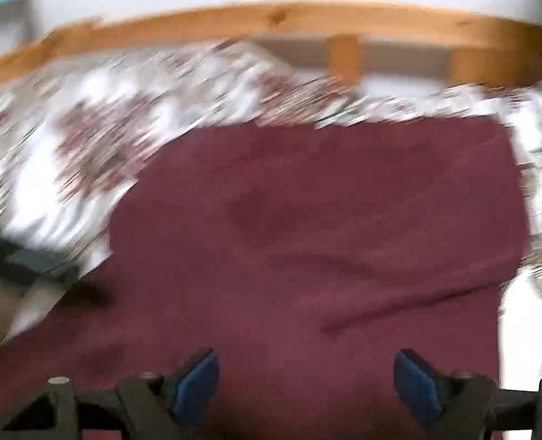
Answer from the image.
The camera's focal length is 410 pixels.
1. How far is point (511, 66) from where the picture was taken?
0.514 m
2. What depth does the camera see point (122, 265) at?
0.322 m
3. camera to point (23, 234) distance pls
0.373 m
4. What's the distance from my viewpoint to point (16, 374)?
0.238 m
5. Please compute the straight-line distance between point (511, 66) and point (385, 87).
0.203 m
